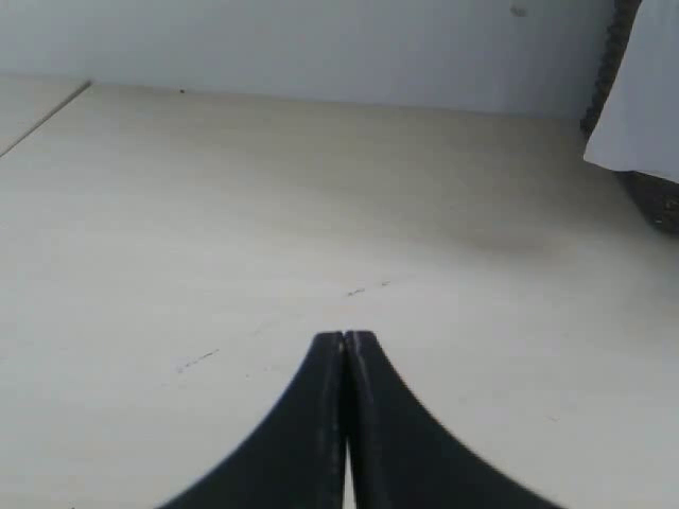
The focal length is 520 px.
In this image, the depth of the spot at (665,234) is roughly 46 cm.
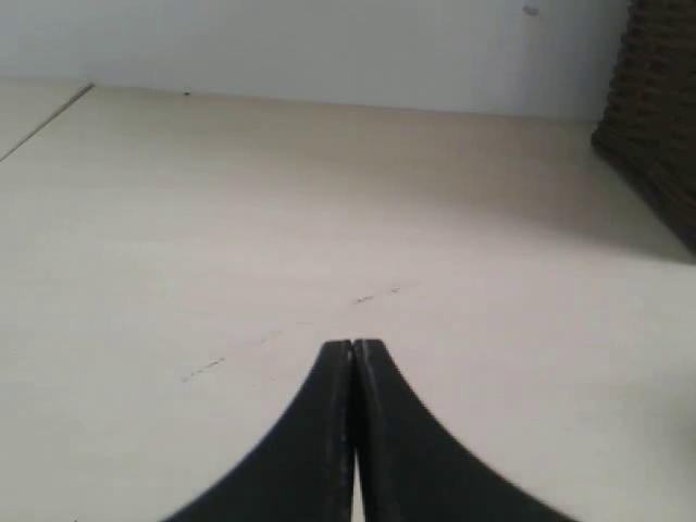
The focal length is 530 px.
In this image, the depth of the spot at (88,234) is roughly 42 cm.
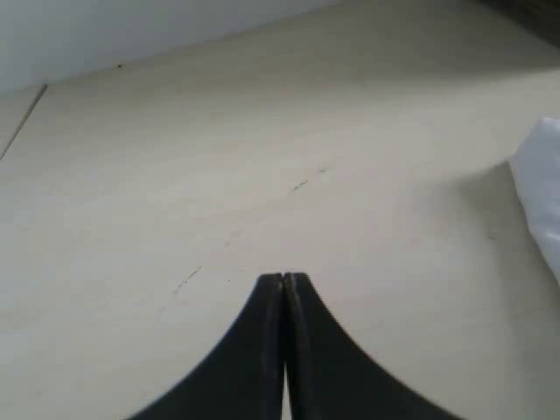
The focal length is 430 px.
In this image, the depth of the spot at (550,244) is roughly 27 cm.
